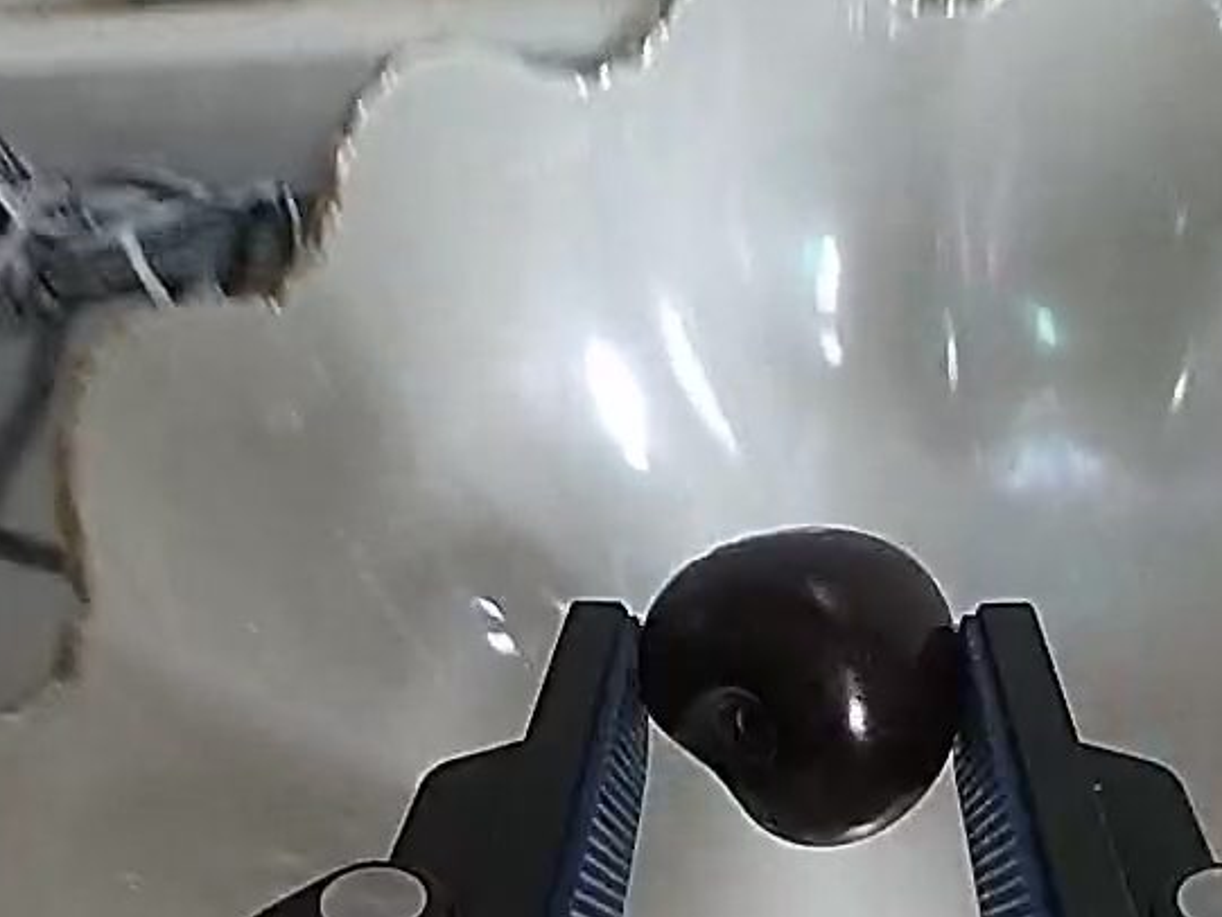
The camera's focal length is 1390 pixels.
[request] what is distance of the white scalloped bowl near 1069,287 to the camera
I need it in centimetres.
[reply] 24.2 centimetres
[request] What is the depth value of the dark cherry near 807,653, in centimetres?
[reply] 11.3 centimetres
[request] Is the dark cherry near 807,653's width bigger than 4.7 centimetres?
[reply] No
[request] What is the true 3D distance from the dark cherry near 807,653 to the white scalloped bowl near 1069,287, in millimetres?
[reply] 140 millimetres
